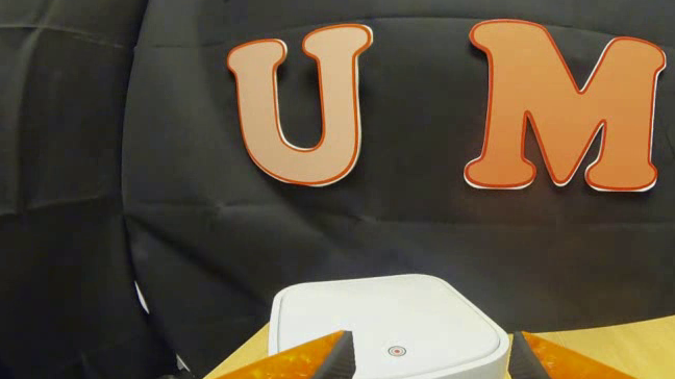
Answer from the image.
Distance between pixel x=270, y=166 and the wooden desktop at x=671, y=365 please
Tell me briefly.
Answer: My estimate is 97.4 centimetres.
Quick one: depth of the wooden desktop at x=671, y=365? Tell me briefly.
Answer: I'd estimate 31.9 centimetres.
depth check: pixel x=519, y=22 beyond pixel x=265, y=59? Yes or no?
Answer: No.
Depth to pixel x=270, y=166, please. Tell me briefly.
Answer: It's 66.1 centimetres away.
